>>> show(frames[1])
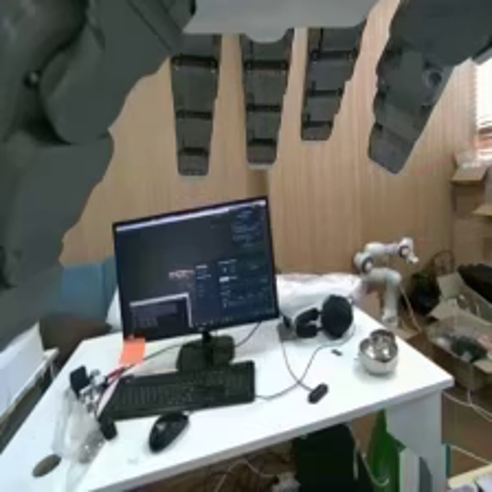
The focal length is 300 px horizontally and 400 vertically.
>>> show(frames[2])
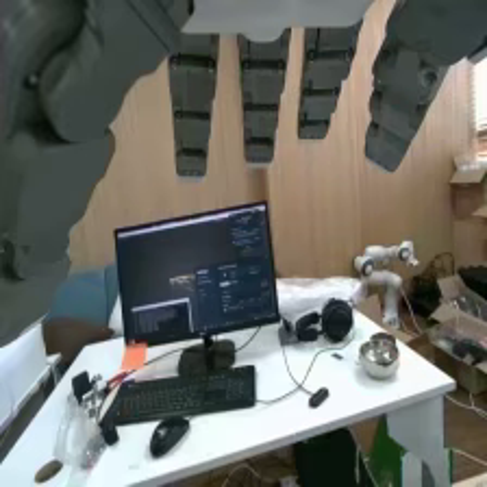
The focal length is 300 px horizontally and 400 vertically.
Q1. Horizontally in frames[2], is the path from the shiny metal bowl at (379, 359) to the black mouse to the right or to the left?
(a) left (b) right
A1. (a)

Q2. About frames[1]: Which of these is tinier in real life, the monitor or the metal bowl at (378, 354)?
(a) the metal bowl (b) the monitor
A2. (a)

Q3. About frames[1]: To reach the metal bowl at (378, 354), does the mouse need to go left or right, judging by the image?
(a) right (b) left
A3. (a)

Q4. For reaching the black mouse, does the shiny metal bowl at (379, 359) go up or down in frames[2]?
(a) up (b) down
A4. (b)

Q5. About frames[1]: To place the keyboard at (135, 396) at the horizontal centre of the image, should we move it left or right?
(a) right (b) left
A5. (a)

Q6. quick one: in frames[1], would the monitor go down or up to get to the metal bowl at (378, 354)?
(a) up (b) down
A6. (b)

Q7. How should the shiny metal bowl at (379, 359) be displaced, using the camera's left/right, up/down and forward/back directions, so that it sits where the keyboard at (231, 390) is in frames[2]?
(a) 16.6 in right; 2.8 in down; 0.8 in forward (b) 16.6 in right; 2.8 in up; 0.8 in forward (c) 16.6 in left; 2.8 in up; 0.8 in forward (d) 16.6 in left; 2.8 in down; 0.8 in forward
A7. (d)

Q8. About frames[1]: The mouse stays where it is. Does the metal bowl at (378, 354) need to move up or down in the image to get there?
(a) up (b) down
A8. (b)

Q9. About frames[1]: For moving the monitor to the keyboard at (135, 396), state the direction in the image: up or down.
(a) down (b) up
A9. (a)

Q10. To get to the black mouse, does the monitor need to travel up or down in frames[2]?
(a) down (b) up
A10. (a)

